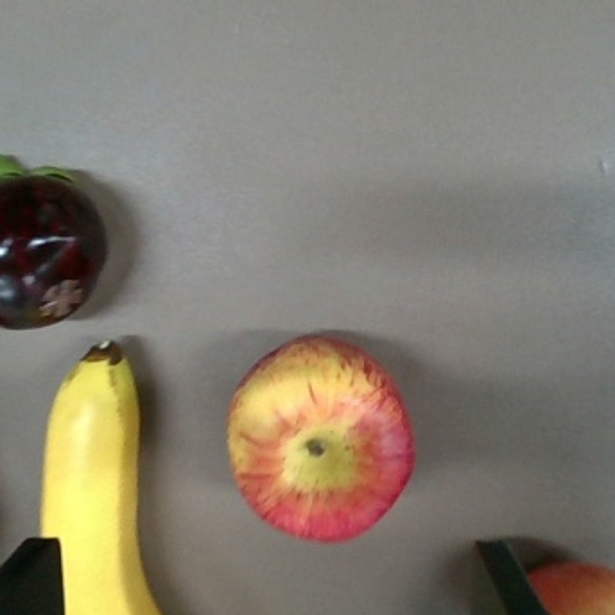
### After turning the image a quarter turn clockwise, would the apple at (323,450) sit above or below the dark purple fruit at (24,237)?
Below.

### Suppose the arm on whichever side of the frame is closer handles the dark purple fruit at (24,237). Is that the right-side arm?
No.

